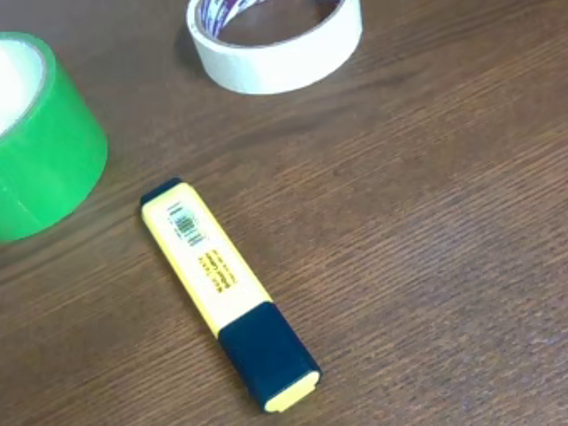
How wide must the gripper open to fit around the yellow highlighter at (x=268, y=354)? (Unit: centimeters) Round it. 2 cm
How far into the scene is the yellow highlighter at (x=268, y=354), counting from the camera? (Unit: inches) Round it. 7 in
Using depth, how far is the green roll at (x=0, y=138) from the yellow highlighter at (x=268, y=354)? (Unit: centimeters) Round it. 14 cm
